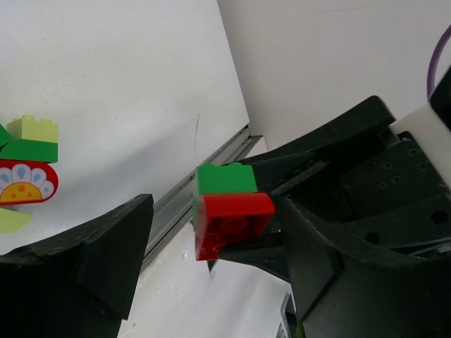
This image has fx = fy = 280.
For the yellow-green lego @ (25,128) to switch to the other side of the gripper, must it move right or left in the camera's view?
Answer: right
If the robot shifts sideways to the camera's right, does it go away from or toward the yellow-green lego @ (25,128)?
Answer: away from
